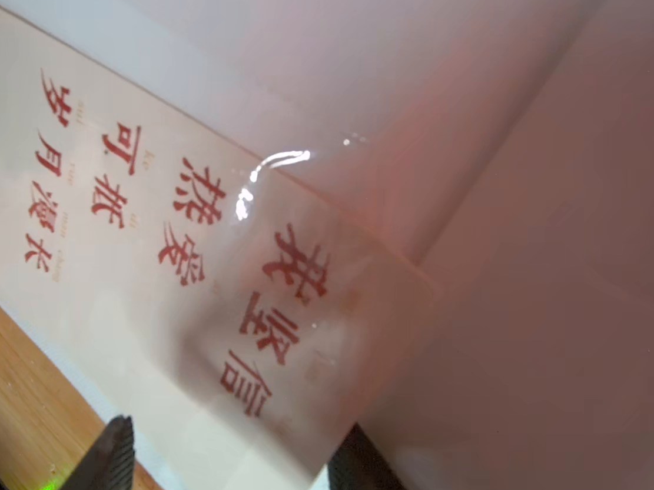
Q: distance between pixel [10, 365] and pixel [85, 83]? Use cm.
16.6 centimetres

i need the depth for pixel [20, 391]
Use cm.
18.0 centimetres

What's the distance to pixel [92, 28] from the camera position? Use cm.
8.4 centimetres

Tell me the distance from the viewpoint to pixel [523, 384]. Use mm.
91 millimetres

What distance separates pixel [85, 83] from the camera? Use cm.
8.9 centimetres

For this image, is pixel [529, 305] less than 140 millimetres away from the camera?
yes

